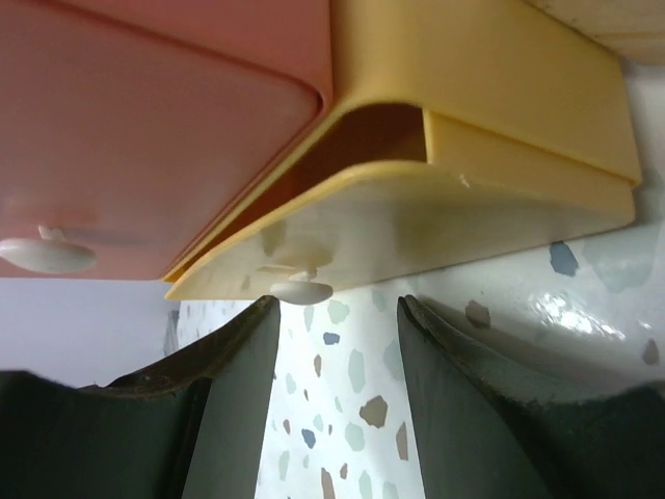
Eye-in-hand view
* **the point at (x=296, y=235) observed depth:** 8.5 cm
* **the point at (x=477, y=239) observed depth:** 9.4 cm
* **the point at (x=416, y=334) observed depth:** 11.1 cm
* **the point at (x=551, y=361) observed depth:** 10.3 cm
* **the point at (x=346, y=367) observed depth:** 18.8 cm
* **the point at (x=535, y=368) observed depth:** 10.7 cm
